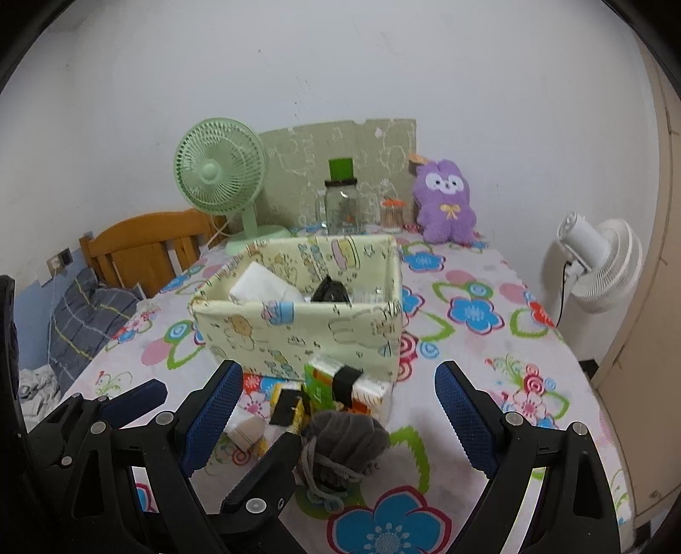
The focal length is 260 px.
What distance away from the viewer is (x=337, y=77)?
48.9 centimetres

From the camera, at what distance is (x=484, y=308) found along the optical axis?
12.80 inches

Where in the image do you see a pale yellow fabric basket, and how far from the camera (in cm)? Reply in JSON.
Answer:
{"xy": [298, 333], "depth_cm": 21.3}

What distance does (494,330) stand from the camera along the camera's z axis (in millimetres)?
285

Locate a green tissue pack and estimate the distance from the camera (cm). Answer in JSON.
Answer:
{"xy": [332, 384], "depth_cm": 19.0}

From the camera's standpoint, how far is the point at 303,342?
0.218 m

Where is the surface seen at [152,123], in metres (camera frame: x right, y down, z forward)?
(-0.615, -0.555, 0.565)

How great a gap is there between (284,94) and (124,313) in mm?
898

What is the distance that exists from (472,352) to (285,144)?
0.637 meters

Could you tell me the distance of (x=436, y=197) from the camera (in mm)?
514

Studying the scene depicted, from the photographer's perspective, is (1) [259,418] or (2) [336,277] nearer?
(1) [259,418]

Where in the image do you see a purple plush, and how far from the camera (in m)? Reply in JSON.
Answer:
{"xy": [445, 200], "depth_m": 0.506}

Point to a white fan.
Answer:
(600,260)

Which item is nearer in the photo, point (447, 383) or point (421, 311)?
point (447, 383)

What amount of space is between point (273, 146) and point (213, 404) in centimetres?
69.1

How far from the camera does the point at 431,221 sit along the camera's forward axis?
52.1 centimetres

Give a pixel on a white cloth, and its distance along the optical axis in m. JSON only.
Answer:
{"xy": [264, 288], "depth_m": 0.300}

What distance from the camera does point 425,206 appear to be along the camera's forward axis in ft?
1.747

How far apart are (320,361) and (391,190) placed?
1.808ft

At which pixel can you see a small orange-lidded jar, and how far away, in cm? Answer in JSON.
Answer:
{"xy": [392, 213], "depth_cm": 57.8}

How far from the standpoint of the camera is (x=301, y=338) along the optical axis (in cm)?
21.5

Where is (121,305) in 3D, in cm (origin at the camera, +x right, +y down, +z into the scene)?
(-82.3, 5.1, 74.2)

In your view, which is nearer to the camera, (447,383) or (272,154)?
(447,383)
